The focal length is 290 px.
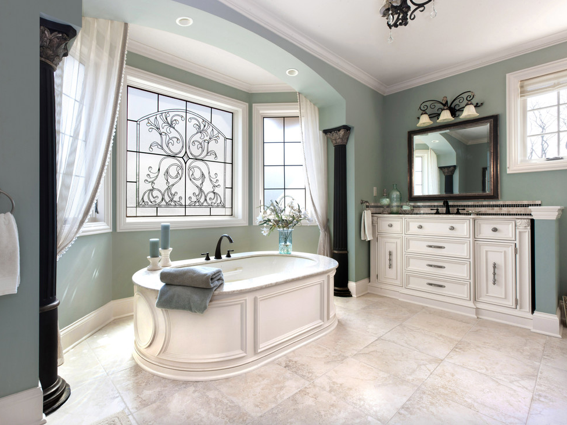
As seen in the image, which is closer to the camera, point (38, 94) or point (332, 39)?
point (38, 94)

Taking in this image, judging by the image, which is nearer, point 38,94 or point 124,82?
point 38,94

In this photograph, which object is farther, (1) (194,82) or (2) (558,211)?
(1) (194,82)

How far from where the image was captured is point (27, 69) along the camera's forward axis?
137 cm

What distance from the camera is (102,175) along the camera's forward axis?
2.13 m

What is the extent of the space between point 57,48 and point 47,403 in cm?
188

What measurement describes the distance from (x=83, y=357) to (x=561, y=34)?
196 inches

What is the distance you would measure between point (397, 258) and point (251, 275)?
178 cm

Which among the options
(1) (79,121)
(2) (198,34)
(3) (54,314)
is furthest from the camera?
(2) (198,34)

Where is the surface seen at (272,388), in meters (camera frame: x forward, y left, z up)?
(1.74, 0.07, -1.05)

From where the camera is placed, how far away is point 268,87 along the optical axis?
389 cm

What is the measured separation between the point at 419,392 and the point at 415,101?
341cm

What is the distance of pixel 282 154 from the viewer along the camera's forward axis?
4031 millimetres

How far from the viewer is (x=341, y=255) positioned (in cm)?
362

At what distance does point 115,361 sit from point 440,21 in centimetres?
386

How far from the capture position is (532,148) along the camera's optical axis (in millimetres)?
2983

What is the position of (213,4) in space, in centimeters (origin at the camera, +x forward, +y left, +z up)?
(223, 54, 160)

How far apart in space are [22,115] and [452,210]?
3864 millimetres

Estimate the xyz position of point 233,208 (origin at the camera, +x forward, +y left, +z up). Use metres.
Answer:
(3.87, 0.66, 0.06)

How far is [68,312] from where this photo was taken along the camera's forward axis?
2.20m

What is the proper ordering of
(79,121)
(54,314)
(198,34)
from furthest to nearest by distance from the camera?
1. (198,34)
2. (79,121)
3. (54,314)

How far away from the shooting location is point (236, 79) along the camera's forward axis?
12.2ft

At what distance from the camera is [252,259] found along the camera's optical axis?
3117 mm
